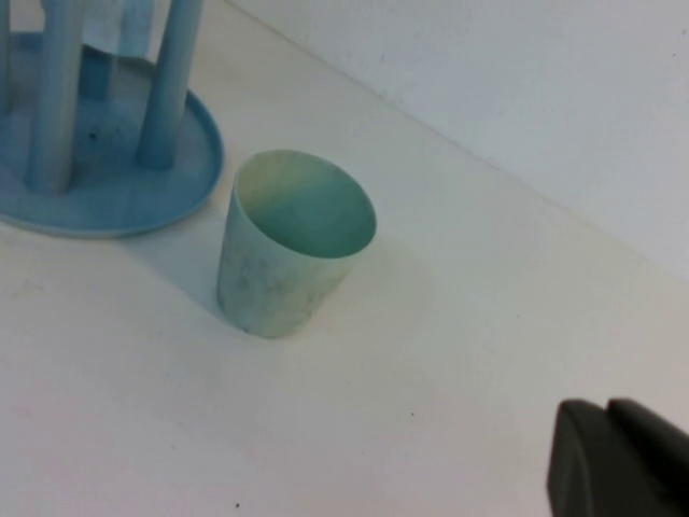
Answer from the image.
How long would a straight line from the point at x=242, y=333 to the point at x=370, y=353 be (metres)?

0.082 metres.

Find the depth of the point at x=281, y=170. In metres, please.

0.362 metres.

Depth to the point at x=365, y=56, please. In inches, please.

23.6 inches.

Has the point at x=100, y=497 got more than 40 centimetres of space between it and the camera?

No.

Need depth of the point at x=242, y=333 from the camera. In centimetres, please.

37.7 centimetres.

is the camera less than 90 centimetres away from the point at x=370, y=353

Yes.

